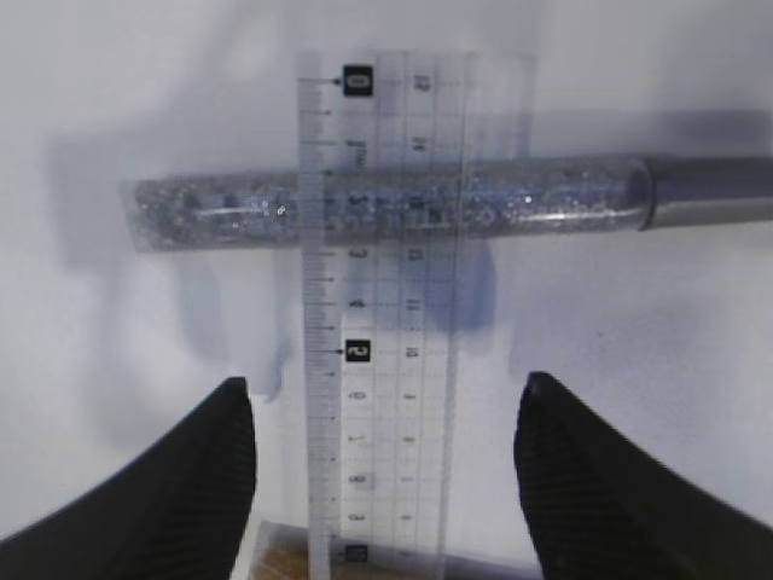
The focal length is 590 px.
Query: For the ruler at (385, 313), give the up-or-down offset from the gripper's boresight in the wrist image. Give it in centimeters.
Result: Up 1.7 centimeters
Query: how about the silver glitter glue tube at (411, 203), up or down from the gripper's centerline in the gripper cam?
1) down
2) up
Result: 2
